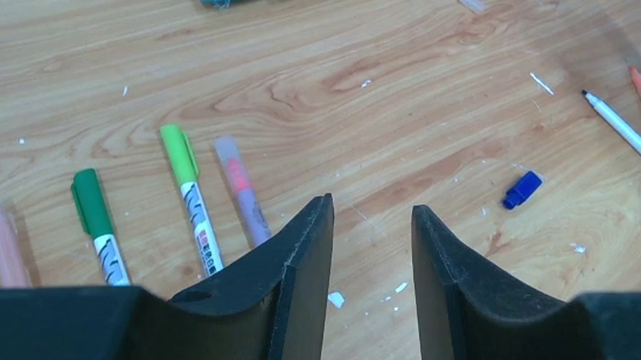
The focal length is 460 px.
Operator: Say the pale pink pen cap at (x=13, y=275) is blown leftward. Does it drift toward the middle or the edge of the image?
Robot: the edge
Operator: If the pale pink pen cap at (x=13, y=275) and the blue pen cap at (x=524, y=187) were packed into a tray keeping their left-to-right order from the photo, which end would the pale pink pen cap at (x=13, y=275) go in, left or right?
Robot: left
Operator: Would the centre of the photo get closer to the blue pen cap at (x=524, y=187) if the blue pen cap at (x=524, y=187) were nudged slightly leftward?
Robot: yes
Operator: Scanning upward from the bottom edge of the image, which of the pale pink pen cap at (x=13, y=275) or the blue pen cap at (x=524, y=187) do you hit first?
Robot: the pale pink pen cap
